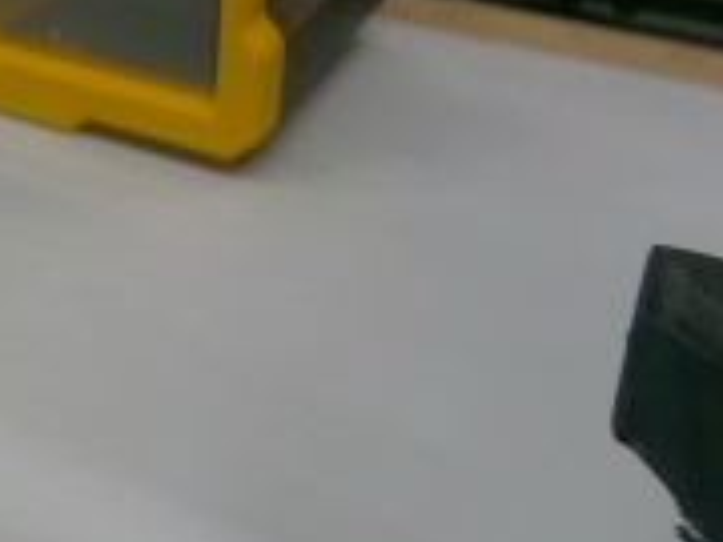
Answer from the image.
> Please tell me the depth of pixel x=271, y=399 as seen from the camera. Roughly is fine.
0.23 m
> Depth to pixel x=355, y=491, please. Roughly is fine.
0.22 m
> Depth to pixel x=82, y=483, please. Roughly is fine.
0.20 m
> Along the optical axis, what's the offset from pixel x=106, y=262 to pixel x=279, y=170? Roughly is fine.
0.06 m
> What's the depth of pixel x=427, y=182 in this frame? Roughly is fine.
0.33 m
